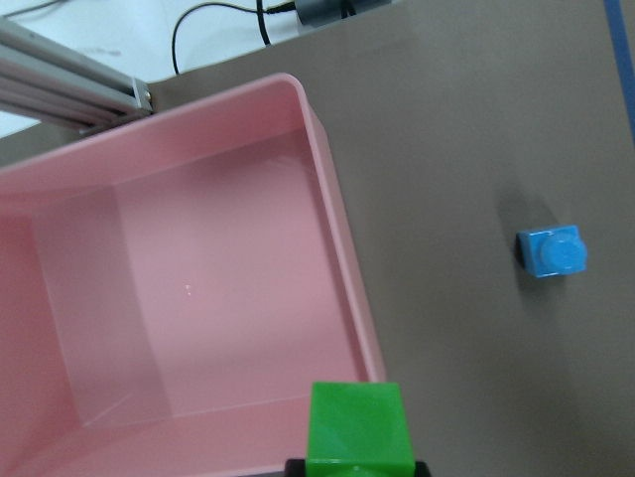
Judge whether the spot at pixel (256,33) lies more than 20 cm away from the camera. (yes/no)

yes

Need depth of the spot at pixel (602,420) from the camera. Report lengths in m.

about 0.340 m

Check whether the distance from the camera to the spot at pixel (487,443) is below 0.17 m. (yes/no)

no

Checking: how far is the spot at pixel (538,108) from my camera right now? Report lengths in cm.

about 34.0 cm

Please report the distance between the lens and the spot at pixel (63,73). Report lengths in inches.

about 12.0 in

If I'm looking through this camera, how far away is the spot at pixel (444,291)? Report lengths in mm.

about 361 mm

